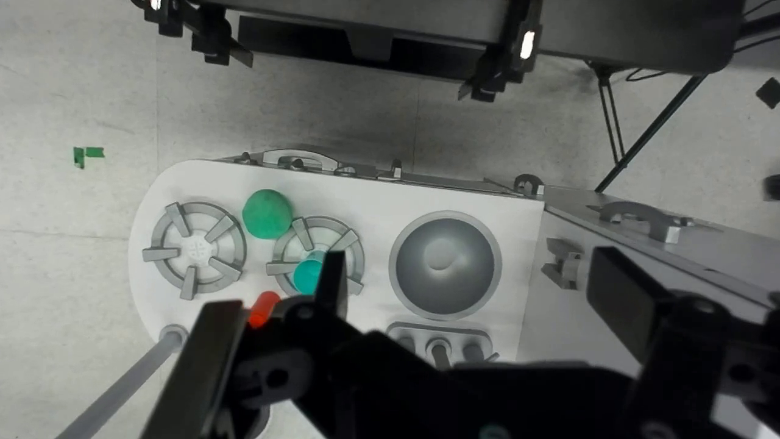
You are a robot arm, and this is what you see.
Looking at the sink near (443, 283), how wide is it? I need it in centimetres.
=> 16.3
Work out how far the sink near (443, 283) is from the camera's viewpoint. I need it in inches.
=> 26.3
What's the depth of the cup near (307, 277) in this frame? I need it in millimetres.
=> 581
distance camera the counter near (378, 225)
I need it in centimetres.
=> 64.1
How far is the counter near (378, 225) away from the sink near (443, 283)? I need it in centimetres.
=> 13.2
